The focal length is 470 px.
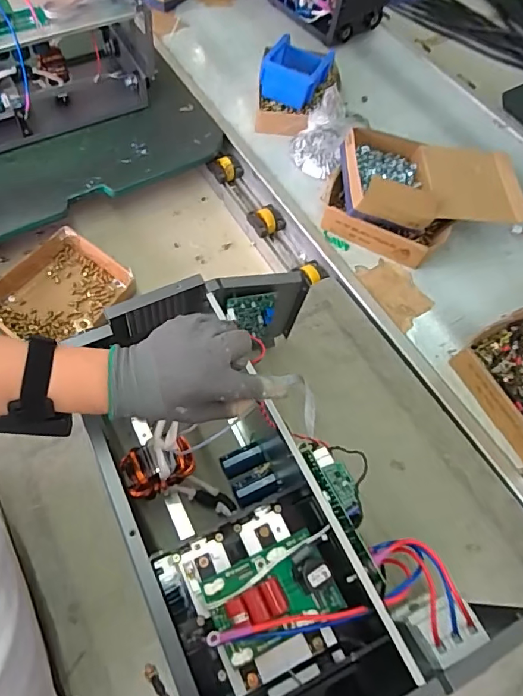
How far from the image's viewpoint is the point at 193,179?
945 millimetres

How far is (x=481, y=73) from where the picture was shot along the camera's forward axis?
3.984 feet

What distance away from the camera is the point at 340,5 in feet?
3.306

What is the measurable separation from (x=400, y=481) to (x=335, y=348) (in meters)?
0.211

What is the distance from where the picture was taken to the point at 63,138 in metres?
0.865

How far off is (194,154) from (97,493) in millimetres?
639

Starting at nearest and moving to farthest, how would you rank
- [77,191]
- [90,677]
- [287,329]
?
[90,677], [287,329], [77,191]

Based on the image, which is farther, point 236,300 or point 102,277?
point 102,277

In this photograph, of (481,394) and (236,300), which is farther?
(481,394)

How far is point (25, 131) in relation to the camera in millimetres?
830

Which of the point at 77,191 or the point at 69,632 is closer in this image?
the point at 69,632

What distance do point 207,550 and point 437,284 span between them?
591mm

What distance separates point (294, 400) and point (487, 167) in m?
0.551

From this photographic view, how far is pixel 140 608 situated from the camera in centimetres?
56.3

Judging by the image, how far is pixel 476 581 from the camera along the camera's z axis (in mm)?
658

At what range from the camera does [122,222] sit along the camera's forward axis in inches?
36.17

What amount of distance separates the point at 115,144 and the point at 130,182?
0.101 metres

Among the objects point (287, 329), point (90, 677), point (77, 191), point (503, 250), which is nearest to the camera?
point (90, 677)

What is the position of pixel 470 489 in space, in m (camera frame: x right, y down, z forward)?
(0.269, 0.185, 0.698)

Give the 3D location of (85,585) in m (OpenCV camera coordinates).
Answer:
(-0.218, 0.286, 0.565)

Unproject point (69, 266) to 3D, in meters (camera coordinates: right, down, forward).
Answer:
(-0.366, -0.156, 0.838)

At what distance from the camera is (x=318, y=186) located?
0.907 m

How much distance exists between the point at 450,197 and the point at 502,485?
46.8 cm
